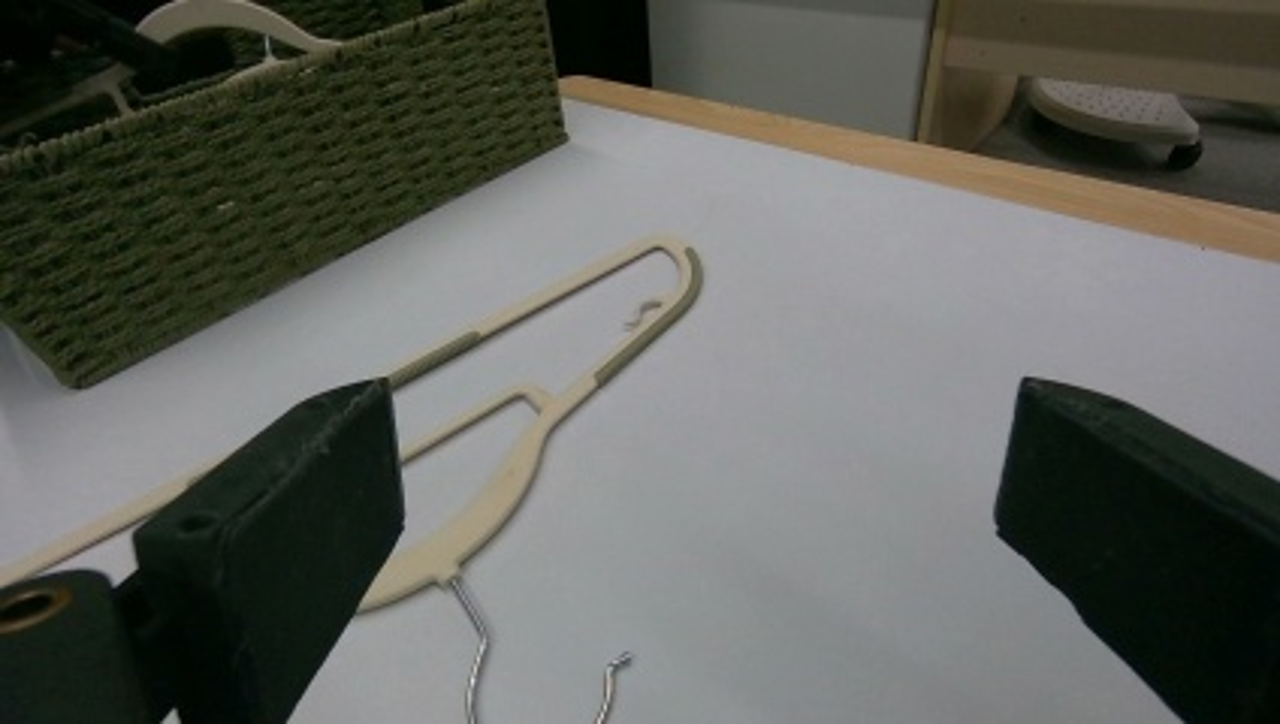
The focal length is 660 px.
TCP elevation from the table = 132 millimetres
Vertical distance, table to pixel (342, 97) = 92 millimetres
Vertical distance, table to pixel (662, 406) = 0 millimetres
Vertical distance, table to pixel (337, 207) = 32 millimetres
